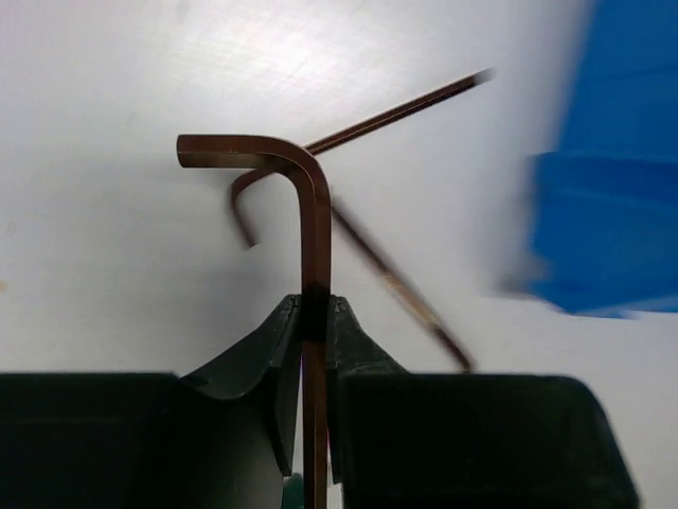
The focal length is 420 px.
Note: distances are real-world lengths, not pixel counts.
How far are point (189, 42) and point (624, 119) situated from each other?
196 millimetres

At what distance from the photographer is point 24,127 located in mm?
185

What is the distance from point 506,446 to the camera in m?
0.03

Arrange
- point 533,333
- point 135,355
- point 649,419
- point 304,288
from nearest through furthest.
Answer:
point 304,288, point 135,355, point 533,333, point 649,419

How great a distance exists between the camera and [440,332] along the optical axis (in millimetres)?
261

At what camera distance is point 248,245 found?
221 mm

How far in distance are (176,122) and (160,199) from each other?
0.126ft

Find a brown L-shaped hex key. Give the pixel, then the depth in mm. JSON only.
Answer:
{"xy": [315, 227], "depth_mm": 131}

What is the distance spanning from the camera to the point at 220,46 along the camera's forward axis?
0.634 feet

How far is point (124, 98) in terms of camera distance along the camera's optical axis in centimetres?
19.1

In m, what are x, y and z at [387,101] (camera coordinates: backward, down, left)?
(-0.216, -0.082, -0.029)

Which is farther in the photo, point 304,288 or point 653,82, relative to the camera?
point 653,82

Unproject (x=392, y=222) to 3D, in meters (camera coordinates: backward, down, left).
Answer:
(-0.235, -0.021, -0.035)

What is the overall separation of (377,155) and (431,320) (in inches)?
4.20

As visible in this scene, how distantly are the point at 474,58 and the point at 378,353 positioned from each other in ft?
0.63

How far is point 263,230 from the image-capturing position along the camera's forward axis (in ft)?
0.72

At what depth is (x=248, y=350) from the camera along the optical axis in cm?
9.3

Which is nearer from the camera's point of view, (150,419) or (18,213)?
(150,419)
